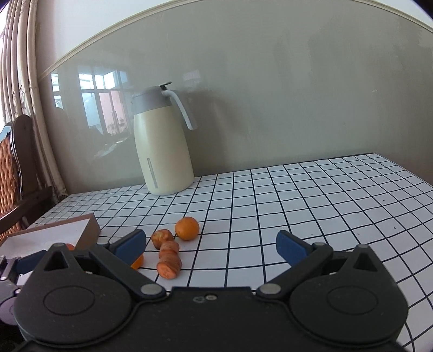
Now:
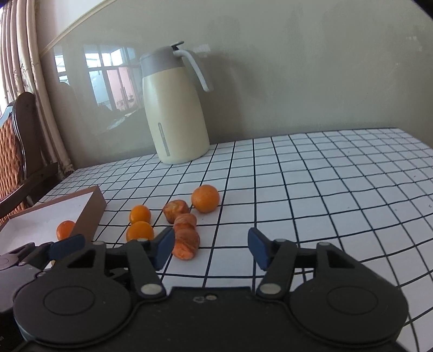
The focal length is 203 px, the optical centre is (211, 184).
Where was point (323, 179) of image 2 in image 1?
[292, 209]
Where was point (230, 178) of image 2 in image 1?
[210, 209]
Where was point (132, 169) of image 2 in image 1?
[123, 198]
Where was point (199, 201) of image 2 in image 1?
[181, 230]
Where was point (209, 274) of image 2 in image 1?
hidden
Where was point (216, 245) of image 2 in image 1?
[195, 267]
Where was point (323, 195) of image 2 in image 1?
[291, 224]
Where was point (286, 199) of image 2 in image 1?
[257, 229]
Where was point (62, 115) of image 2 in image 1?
[58, 141]
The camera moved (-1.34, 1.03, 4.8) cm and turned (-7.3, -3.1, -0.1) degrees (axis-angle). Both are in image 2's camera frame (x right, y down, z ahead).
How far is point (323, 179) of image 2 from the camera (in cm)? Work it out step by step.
Same point in image 1: (292, 209)
Lens distortion: too large to triangulate
Estimated depth ≈ 28.1 cm
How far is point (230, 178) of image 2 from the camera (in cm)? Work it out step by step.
Same point in image 1: (210, 209)
Lens distortion: small
Corrected for the turn = (210, 209) rotated by (7.3, 3.1, 0.1) degrees = (221, 183)
Shift in x = 221 - 230 = -9 px, too small to triangulate
Estimated depth ≈ 34.8 cm
